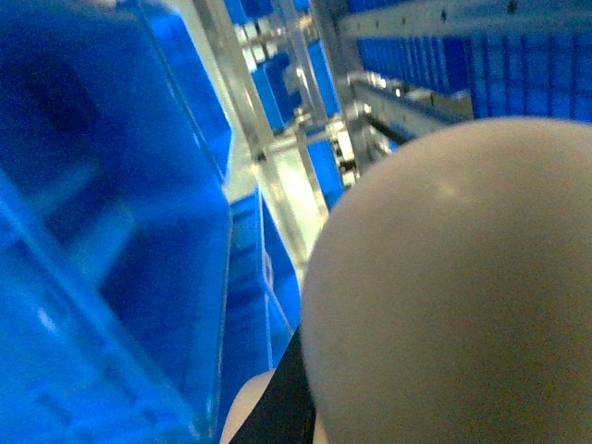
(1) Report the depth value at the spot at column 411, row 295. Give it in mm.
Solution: Relative to the camera, the spot at column 411, row 295 sits at a depth of 60 mm.
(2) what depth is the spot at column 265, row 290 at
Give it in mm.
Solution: Seen from the camera, the spot at column 265, row 290 lies at a depth of 700 mm.
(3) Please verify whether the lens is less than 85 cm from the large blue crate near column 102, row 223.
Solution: yes
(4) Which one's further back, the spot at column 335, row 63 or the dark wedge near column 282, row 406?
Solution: When the spot at column 335, row 63 and the dark wedge near column 282, row 406 are compared by camera distance, the farther is the spot at column 335, row 63.
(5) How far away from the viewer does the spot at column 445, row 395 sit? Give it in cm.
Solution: The spot at column 445, row 395 lies at roughly 5.7 cm from the camera.
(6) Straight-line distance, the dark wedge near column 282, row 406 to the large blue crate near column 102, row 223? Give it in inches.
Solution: The large blue crate near column 102, row 223 lies at a distance from the dark wedge near column 282, row 406 of about 21.0 in.
